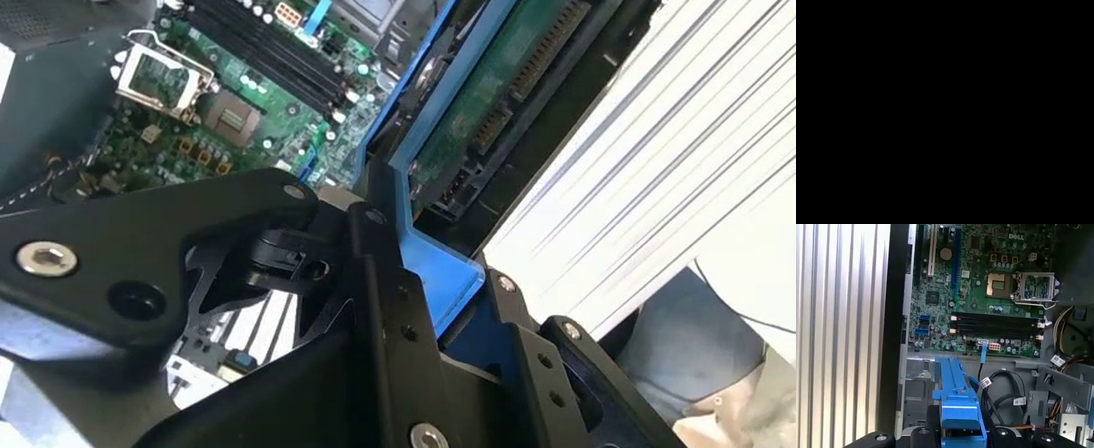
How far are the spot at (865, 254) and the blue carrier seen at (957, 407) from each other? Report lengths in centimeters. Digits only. 37.3
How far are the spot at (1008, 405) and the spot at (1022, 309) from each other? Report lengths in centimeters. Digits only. 17.7
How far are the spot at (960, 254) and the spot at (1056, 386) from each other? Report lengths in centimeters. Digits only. 26.1
